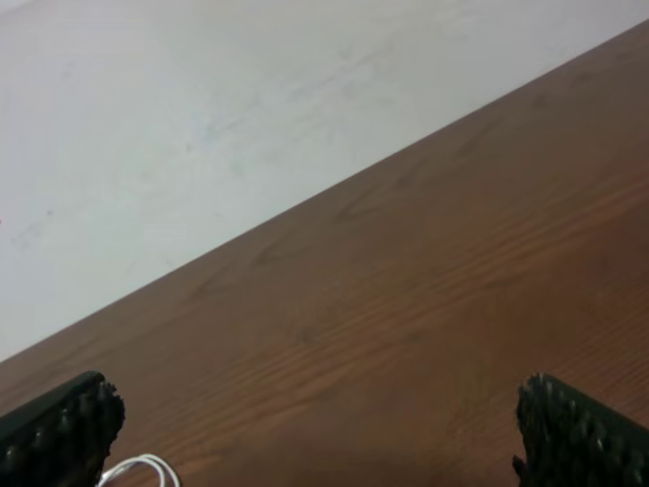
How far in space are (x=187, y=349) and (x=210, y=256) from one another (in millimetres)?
187

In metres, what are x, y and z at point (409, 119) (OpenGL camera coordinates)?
(0.127, 0.186, -0.662)

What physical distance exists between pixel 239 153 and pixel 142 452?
0.381 metres

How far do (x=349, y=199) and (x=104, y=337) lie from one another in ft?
1.158

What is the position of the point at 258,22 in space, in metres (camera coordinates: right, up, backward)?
(-0.082, 0.275, -0.543)

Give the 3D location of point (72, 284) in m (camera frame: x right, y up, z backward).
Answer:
(-0.336, -0.055, -0.577)

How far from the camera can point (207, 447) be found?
327 mm

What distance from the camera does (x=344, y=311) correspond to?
0.399m

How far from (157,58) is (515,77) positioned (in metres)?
0.539

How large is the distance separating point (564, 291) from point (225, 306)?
0.331 m

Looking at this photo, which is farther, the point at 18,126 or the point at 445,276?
the point at 18,126

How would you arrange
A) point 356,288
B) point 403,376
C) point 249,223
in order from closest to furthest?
point 403,376 < point 356,288 < point 249,223

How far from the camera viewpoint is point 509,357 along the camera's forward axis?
0.295m

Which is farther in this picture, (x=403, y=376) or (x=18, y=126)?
(x=18, y=126)

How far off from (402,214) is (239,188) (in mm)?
235

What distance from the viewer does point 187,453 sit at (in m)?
0.329

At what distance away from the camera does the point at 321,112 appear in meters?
0.612

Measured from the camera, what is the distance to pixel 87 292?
0.587m

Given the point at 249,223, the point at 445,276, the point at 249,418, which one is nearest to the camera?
the point at 249,418

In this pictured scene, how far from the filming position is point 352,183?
0.632 meters

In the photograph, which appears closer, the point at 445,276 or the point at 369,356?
the point at 369,356

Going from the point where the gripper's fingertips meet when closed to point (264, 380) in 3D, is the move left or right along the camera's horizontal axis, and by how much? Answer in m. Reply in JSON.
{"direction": "left", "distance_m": 0.048}

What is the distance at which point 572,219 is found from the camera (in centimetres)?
38.8

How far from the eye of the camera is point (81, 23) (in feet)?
1.583

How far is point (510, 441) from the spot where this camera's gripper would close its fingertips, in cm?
20.3

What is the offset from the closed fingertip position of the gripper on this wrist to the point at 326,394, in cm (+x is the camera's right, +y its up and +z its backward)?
(0.4, -7.9, -23.2)

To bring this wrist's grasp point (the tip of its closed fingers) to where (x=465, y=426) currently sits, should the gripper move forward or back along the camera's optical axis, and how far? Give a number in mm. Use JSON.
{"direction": "forward", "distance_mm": 171}
